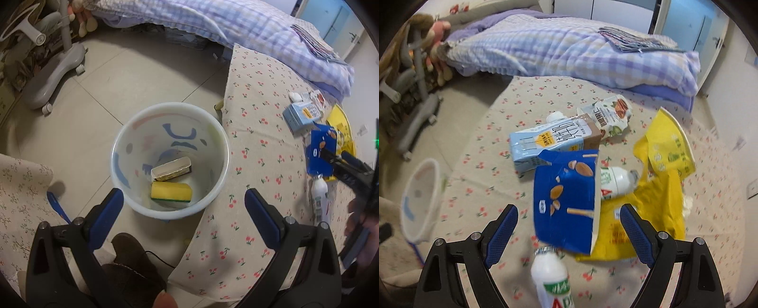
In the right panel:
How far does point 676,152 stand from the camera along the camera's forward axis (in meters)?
0.17

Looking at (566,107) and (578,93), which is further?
(578,93)

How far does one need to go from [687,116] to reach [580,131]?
316 mm

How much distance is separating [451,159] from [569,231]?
71.5cm

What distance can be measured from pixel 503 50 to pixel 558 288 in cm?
71.0

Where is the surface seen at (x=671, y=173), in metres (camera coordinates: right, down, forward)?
(0.091, 0.006, 0.109)

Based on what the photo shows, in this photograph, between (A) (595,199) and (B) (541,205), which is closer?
(A) (595,199)

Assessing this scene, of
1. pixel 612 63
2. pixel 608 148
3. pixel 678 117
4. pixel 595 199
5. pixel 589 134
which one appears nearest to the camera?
pixel 595 199

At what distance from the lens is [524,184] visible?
0.18m

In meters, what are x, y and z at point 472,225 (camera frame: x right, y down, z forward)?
(-0.130, 0.078, 0.152)

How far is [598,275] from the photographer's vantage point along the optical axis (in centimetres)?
13.5

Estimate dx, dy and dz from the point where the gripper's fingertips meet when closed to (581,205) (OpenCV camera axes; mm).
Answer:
(10, -1, 1)

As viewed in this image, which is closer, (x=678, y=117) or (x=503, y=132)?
(x=503, y=132)

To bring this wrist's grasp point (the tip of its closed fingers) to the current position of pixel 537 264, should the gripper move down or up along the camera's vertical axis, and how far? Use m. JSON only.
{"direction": "down", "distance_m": 0.057}

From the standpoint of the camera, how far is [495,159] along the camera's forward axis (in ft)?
0.67

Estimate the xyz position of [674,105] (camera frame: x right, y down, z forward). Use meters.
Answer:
(0.265, -0.156, 0.278)

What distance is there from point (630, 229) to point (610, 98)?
0.730ft

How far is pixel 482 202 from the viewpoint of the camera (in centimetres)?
16.9

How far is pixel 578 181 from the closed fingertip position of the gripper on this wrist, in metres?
0.03

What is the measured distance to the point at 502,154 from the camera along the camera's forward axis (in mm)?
207

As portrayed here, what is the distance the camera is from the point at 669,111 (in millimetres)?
284

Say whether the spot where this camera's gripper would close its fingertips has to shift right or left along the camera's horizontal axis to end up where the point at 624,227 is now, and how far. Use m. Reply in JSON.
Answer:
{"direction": "right", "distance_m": 0.041}

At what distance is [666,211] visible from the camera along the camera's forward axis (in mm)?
98

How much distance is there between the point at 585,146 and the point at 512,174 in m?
0.11

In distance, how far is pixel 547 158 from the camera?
154 millimetres

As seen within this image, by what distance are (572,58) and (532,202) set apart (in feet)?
1.19

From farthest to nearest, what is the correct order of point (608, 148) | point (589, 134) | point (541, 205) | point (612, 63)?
point (612, 63) > point (608, 148) > point (589, 134) > point (541, 205)
